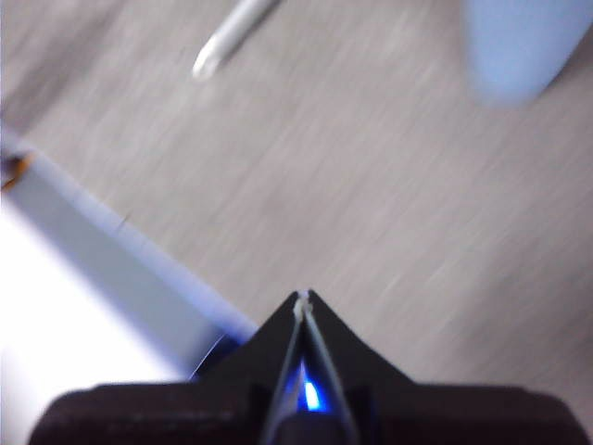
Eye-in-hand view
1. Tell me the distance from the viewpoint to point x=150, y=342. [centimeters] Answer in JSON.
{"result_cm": 30.6}
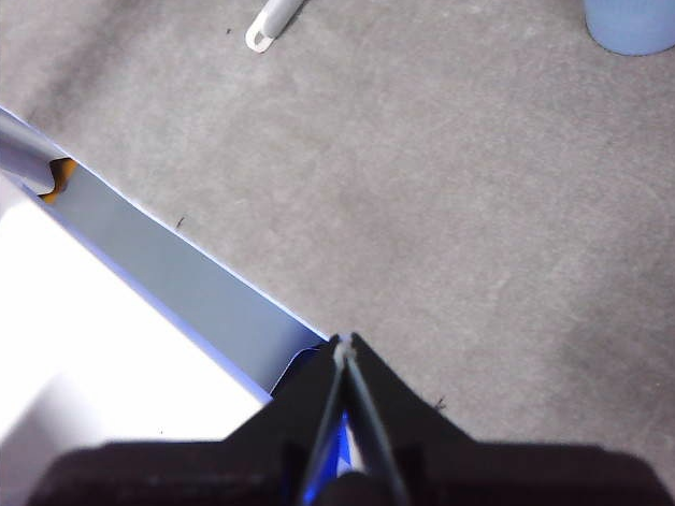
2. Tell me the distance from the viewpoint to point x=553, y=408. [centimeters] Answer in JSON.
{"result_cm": 23.1}
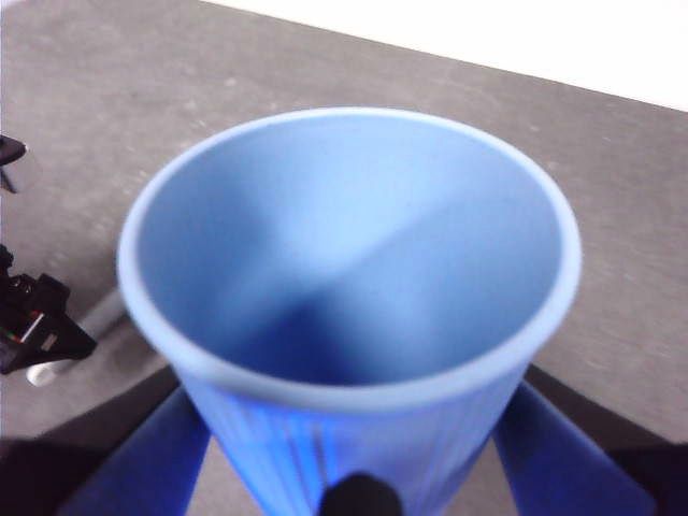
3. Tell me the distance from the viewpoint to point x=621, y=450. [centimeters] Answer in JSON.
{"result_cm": 7.8}
